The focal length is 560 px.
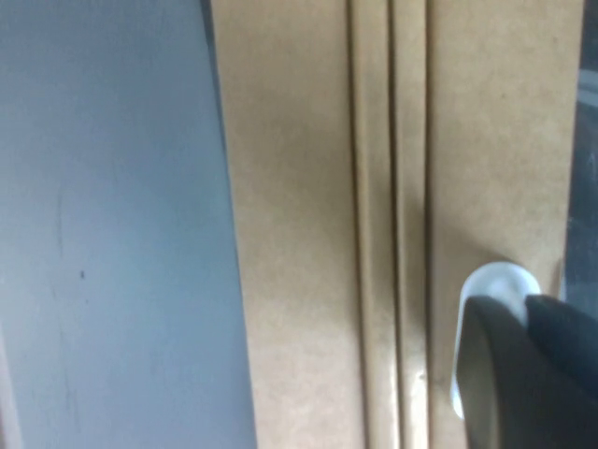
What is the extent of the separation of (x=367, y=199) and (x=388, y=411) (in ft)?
0.176

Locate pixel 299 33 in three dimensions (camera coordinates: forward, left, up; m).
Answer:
(0.118, -0.002, 0.041)

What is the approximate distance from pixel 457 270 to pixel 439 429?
4.1cm

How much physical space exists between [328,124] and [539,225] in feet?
0.172

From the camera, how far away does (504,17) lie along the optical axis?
116mm

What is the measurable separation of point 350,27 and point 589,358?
0.076 m

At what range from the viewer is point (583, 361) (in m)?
0.086

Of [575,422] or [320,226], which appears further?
[320,226]

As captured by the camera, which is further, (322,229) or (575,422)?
(322,229)

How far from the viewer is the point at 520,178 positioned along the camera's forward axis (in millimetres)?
125

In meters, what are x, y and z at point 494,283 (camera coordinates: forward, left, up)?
(0.126, -0.045, -0.012)

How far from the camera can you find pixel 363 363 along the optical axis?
5.46 inches

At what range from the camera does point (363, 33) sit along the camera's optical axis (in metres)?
0.117

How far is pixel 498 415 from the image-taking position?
0.213 ft

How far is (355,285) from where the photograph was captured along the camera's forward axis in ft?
0.438

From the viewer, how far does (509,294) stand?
124 millimetres

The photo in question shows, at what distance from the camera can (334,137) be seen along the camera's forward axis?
0.124 metres

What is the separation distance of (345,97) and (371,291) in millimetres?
45

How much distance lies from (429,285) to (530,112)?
44 mm

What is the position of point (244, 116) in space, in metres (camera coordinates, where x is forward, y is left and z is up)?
(0.122, 0.010, 0.025)
